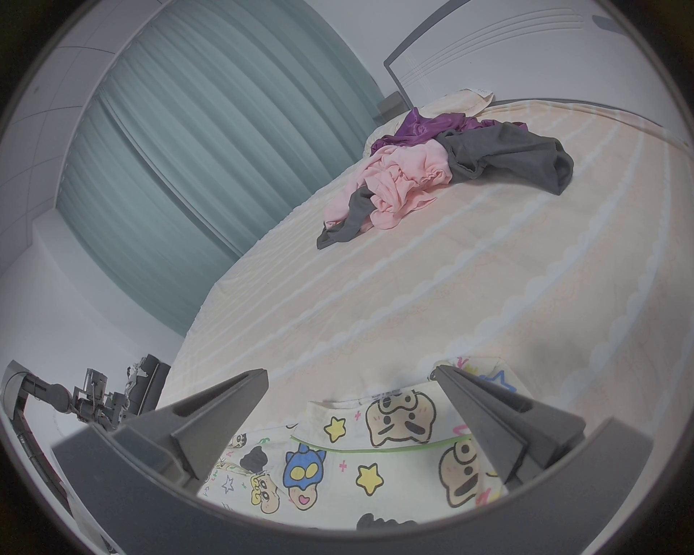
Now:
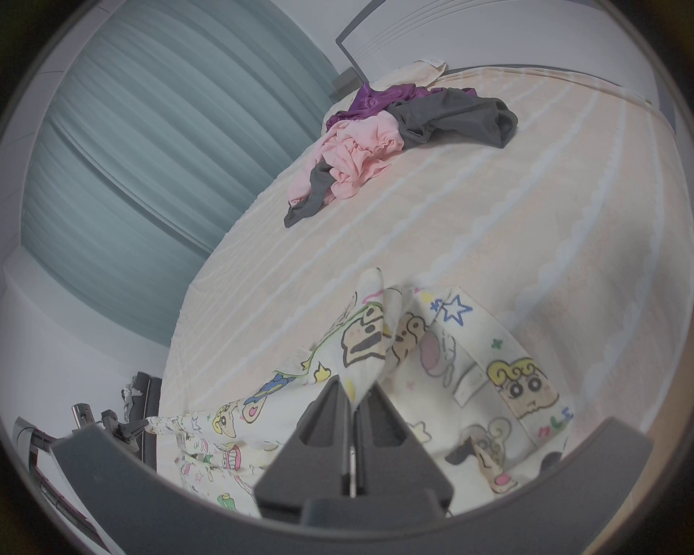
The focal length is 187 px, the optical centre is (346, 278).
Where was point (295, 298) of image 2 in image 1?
[318, 331]
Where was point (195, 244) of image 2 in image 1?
[226, 245]
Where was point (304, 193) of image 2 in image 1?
[341, 216]
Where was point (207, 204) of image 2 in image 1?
[243, 209]
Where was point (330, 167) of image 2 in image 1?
[371, 194]
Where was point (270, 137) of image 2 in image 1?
[312, 152]
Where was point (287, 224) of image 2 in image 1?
[320, 246]
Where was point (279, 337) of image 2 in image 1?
[294, 369]
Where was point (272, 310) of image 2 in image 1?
[291, 337]
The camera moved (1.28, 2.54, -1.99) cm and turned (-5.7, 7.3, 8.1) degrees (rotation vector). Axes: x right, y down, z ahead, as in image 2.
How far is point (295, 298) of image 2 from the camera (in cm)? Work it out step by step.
Match in image 1: (318, 331)
Lens distortion: small
Without the rotation = (318, 331) rotated by (5.7, -7.3, -8.1) degrees = (301, 318)
Shift in y = 318 - 298 = 20 px
Pixels from centre = 318 - 278 = 40 px
Depth = (focal length * move down - pixels from centre * move ahead) / shift = (187 * 2.54 - 40 * (-1.99)) / 20 = (474.98 - (-79.6)) / 20 = 554.58 / 20 = 27.7 cm
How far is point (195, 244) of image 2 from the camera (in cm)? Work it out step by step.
Match in image 1: (226, 245)
Lens distortion: too large to triangulate
Depth ~ 130.6 cm
